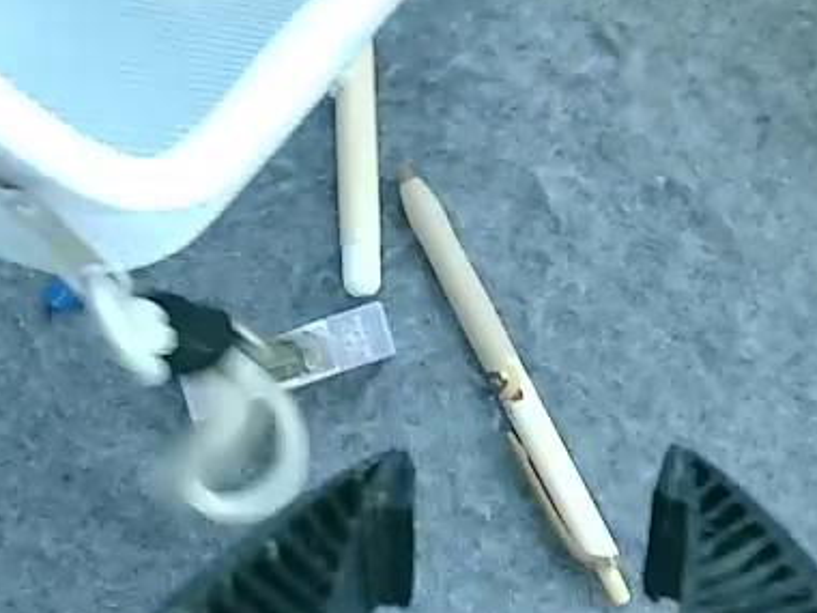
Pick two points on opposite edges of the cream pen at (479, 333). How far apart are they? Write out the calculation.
Real size ~ 14.0 cm
Edges: (400, 178), (619, 605)
Size in the image = sqrt((619 - 400)**2 + (605 - 178)**2) = 480 px
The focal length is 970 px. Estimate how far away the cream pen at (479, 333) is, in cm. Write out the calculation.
Distance = focal length * real size / size in the image = 970 * 14.0 / 480 = 28.3 cm
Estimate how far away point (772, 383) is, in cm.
29.6
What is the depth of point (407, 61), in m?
0.305
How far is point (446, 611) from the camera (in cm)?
27.8
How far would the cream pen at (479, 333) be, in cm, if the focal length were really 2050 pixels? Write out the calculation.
Distance = focal length * real size / size in the image = 2050 * 14.0 / 480 = 59.8 cm
